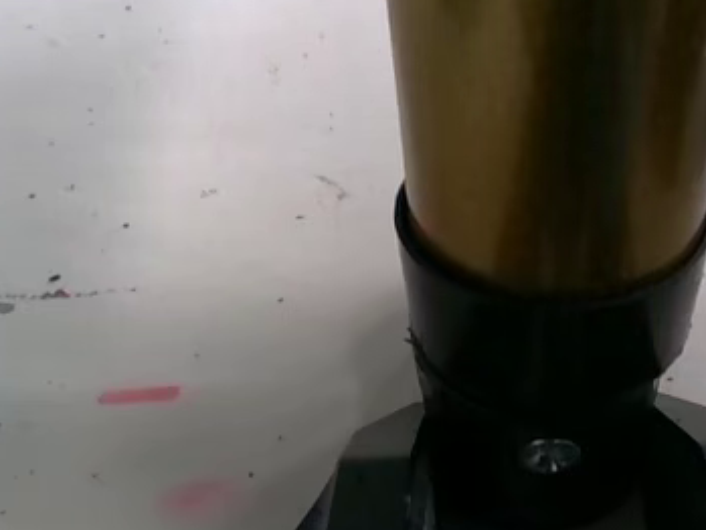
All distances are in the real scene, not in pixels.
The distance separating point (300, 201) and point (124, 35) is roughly 74 mm.
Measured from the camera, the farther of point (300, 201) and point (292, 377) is point (300, 201).
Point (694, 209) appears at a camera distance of 67 mm.
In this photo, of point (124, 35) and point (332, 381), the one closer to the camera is point (332, 381).
